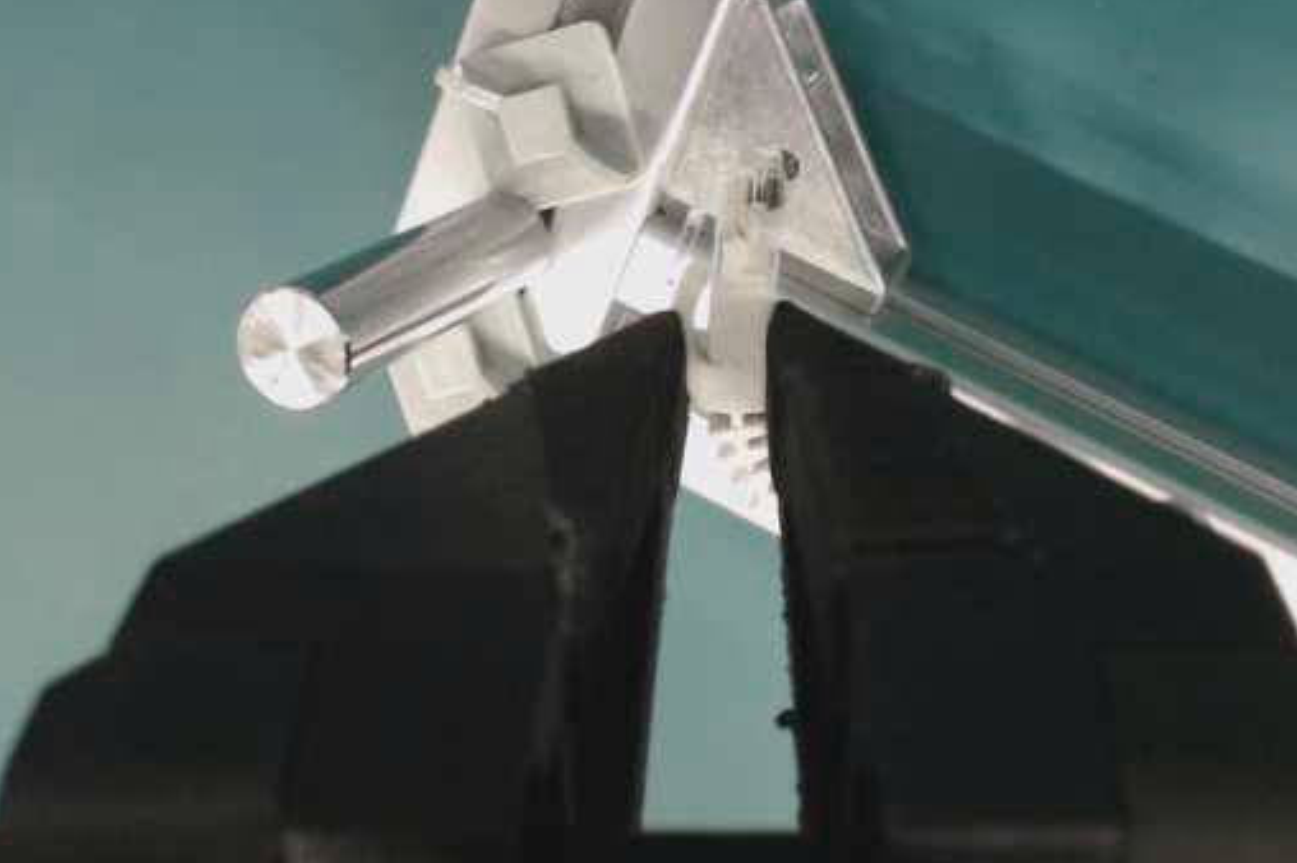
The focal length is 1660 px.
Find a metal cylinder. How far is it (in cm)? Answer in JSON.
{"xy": [315, 330], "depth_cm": 15.3}
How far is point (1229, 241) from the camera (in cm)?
20.9
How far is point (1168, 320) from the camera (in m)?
0.214
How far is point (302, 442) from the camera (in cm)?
25.9
